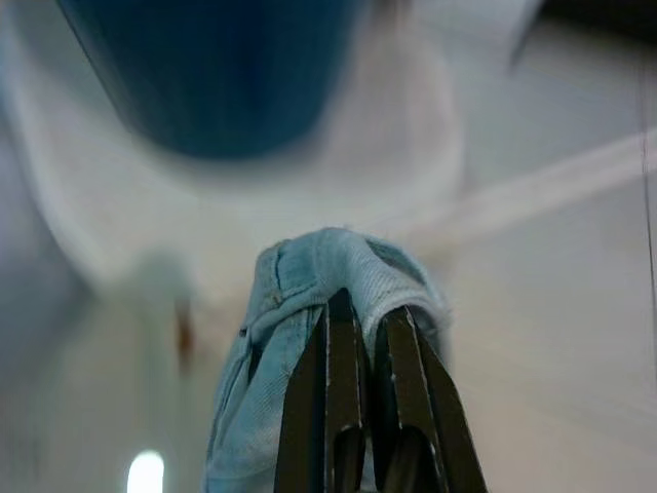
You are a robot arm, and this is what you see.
If I'm looking through this camera, how far away is the spot at column 351, row 391? 0.073 meters
Depth estimate for the cloth at column 308, row 308, please. It may not be in the frame, in which case answer "N/A". 0.129 meters
Please determine how far apart the spot at column 359, row 304 and the spot at column 286, row 418 are. 0.029 meters
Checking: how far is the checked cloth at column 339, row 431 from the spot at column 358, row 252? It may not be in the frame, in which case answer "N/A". N/A
